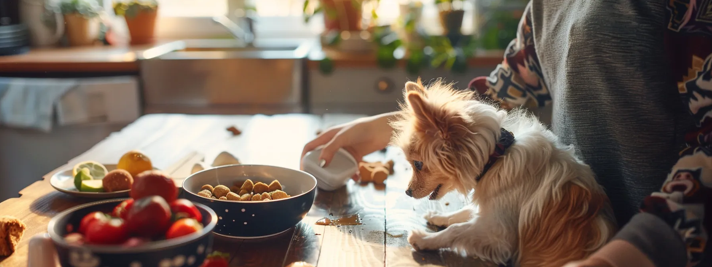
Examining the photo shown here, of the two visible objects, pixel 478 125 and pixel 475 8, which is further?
pixel 475 8

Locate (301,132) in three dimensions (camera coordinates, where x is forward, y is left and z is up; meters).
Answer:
(1.70, 0.17, 0.00)

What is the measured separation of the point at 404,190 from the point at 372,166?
0.13 metres

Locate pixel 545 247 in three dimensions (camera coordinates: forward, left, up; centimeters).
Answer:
(91, -31, -19)

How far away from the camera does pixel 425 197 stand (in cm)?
115

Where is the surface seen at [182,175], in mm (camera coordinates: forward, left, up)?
(1229, 384, -93)

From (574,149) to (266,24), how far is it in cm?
272

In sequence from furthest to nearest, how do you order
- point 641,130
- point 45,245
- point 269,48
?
point 269,48
point 641,130
point 45,245

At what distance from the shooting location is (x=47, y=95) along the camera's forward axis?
2491 millimetres

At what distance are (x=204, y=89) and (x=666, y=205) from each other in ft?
7.50

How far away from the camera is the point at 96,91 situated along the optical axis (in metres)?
2.55

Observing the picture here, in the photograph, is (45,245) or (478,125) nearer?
(45,245)

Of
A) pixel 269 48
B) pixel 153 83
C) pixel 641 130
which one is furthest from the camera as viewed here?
pixel 269 48

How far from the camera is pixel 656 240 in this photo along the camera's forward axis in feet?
2.42

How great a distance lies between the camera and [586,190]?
0.91m

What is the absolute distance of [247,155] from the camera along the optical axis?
4.73ft

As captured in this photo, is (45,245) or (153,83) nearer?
(45,245)

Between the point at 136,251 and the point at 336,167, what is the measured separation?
0.64 meters

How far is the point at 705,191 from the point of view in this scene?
747 millimetres

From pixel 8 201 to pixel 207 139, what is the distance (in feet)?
1.95

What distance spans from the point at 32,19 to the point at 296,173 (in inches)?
107

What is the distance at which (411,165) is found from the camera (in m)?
1.11

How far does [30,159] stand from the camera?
2.65 meters
